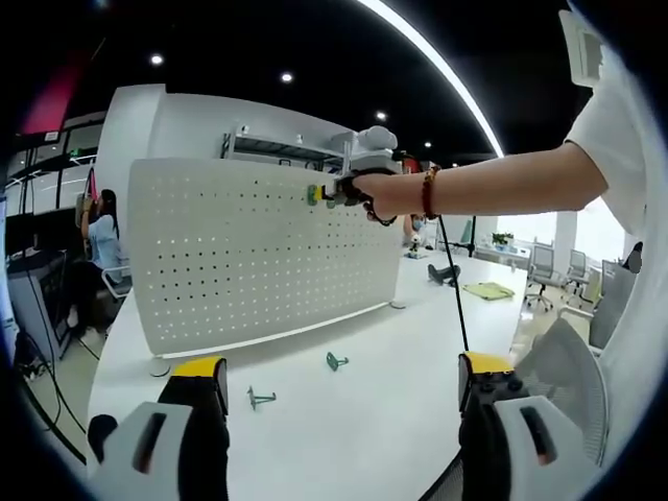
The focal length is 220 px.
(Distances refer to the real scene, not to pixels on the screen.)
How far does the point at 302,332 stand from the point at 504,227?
18.410 ft

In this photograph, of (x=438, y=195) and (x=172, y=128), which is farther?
(x=172, y=128)

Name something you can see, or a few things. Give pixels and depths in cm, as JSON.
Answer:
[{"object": "white pegboard plate", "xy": [251, 261], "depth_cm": 40.0}, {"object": "white table", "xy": [397, 407], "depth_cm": 28.2}]

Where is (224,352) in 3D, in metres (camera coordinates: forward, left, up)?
(0.379, 0.235, -0.198)

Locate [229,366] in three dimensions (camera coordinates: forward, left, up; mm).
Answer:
(340, 207, -208)

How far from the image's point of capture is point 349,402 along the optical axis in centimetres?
29.6

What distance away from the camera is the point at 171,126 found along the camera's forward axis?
1.708 metres

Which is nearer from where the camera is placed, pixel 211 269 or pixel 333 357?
pixel 211 269

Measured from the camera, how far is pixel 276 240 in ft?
1.397

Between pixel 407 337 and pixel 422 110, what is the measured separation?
3875mm

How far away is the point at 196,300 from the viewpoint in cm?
34.0

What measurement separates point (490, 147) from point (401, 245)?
16.681ft

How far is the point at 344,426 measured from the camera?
0.245 m

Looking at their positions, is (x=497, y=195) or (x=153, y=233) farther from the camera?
(x=153, y=233)

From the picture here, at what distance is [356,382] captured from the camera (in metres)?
0.345

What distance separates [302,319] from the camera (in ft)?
1.659

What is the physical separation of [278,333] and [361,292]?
26.3 cm

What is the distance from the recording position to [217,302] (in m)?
0.368
